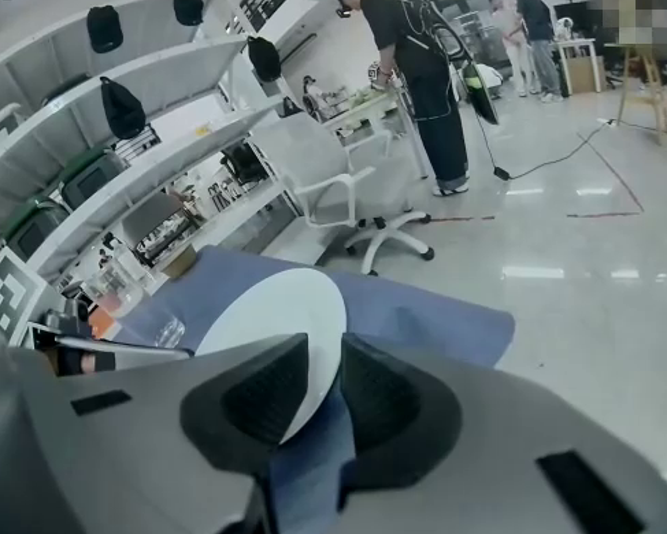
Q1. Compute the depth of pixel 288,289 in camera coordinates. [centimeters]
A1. It's about 16.4 cm away.

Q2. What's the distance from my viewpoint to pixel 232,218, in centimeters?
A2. Close to 87.8 cm.

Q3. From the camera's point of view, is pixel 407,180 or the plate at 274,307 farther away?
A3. Pixel 407,180 is deeper.

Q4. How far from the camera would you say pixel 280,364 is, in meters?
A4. Looks like 0.088 m.

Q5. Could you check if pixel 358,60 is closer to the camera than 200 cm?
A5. no

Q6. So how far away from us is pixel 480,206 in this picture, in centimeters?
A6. It's 103.6 cm away.

